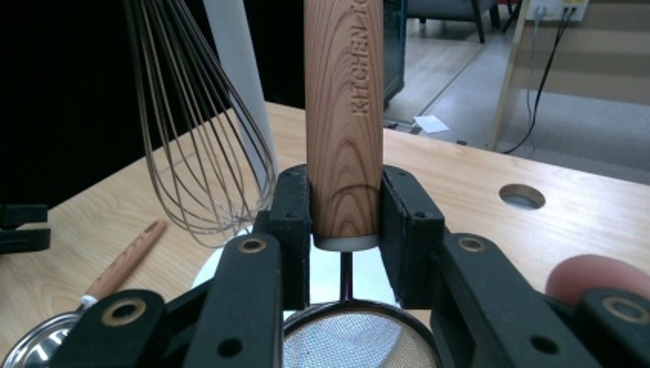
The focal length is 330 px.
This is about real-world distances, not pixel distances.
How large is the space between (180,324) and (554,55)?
5.135 feet

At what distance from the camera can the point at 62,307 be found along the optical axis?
34.0 cm

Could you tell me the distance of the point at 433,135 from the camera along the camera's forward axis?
69.96 inches

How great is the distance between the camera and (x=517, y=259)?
13.03 inches

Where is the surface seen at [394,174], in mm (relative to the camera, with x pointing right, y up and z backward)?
(21, 3, -100)

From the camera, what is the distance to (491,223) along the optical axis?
1.224 ft

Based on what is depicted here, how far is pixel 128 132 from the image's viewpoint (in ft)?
3.807

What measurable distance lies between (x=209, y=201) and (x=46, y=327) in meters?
0.208

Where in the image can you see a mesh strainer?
(356,341)

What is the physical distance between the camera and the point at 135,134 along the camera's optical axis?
3.890ft

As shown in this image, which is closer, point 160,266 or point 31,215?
point 160,266

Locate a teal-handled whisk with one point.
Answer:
(207, 154)

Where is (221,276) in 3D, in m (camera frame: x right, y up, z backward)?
(-0.019, -0.017, -0.062)

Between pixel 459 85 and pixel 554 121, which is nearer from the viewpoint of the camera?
pixel 554 121

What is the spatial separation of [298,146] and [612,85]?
1314 millimetres

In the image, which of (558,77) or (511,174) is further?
(558,77)

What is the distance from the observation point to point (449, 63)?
2556 millimetres

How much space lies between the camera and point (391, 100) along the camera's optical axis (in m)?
2.162

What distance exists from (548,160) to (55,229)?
177.9cm
